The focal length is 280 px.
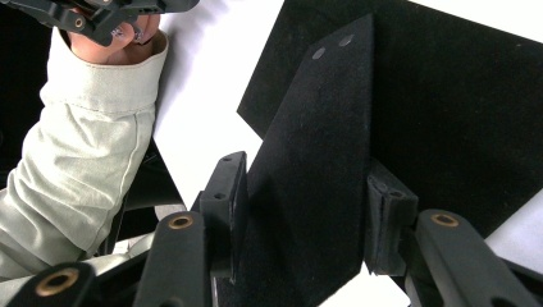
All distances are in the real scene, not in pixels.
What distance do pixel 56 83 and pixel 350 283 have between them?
0.29 meters

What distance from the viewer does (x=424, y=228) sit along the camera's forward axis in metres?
0.06

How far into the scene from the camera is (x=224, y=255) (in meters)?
0.07

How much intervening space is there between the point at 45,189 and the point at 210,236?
1.256ft

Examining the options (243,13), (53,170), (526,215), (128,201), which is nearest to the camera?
(526,215)

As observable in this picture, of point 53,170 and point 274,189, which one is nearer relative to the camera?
point 274,189

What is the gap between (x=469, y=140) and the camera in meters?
0.10

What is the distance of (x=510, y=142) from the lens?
0.314ft

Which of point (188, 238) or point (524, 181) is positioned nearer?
point (188, 238)

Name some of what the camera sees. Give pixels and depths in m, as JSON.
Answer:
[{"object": "plate", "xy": [461, 128], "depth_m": 0.106}]

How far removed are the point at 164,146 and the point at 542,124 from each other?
297 millimetres

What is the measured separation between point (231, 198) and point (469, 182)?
0.296 ft

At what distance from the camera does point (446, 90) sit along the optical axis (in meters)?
0.11

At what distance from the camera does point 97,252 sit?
0.44 meters

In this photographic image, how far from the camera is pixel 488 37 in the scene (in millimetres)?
100

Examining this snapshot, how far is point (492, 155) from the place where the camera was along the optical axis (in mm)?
99

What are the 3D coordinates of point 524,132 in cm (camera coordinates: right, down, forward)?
(8.6, -0.7, 9.3)

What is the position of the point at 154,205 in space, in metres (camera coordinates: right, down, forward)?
(-0.217, 0.097, 0.515)
